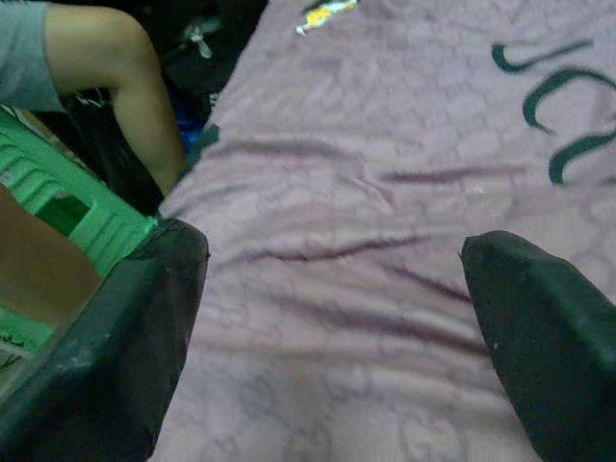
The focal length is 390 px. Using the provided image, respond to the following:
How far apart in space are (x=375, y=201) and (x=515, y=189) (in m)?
0.056

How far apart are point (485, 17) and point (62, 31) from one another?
0.660 meters

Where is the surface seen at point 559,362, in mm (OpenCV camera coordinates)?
(42, 22, 65)

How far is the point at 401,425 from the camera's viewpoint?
10.5 centimetres

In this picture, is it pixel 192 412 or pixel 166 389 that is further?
pixel 192 412

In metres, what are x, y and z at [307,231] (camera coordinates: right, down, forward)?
(-0.001, 0.001, 0.175)

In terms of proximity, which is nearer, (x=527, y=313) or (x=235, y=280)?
(x=527, y=313)

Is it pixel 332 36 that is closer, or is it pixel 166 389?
pixel 166 389

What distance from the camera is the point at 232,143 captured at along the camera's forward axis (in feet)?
0.983

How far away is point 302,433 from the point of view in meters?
0.111

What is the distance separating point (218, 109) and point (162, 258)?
346 millimetres

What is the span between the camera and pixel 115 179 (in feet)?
3.140

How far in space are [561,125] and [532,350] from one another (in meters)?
0.128

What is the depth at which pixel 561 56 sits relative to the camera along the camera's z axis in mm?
192

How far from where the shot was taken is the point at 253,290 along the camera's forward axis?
0.522ft

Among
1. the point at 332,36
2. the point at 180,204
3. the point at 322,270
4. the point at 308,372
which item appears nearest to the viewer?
the point at 308,372

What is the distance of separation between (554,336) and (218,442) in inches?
3.79

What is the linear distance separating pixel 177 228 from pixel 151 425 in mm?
43

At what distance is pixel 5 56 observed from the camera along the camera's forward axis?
625 millimetres

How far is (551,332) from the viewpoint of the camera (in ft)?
0.216

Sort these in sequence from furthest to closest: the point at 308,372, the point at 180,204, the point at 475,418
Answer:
the point at 180,204
the point at 308,372
the point at 475,418

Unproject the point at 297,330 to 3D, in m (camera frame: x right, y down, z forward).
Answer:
(-0.004, 0.035, 0.134)

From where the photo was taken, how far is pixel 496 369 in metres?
0.086
